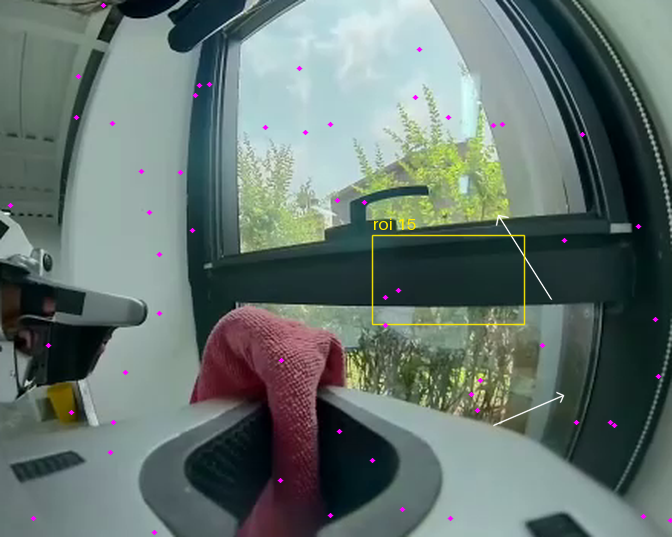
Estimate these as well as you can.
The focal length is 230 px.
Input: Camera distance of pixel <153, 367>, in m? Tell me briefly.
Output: Depth: 0.347 metres.
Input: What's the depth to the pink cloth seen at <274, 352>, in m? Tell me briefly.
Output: Depth: 0.087 metres.
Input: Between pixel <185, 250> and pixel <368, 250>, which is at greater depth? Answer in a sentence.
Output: Pixel <185, 250>, it's more distant.
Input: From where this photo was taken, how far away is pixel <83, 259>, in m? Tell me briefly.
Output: 0.248 metres from the camera.
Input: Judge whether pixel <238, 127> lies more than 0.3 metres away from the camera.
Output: Yes.
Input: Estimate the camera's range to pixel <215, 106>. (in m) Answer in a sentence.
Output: Pixel <215, 106> sits about 0.477 metres away.
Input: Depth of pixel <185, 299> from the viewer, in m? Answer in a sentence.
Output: The camera is 0.434 metres from pixel <185, 299>.
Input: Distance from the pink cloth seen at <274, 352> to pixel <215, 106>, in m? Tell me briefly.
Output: approx 0.664 metres
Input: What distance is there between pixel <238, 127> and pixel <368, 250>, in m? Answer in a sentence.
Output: They're about 0.532 metres apart.
